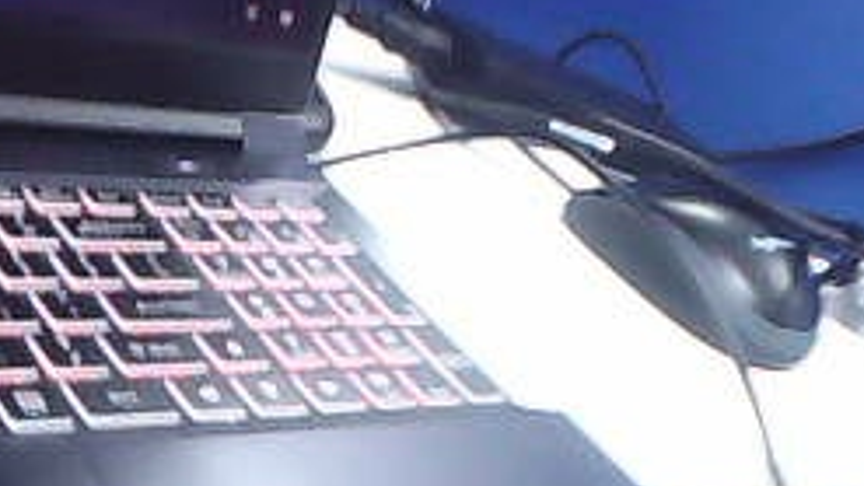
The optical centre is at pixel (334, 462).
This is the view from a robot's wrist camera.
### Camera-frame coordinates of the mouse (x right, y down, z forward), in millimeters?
(125, -71, 544)

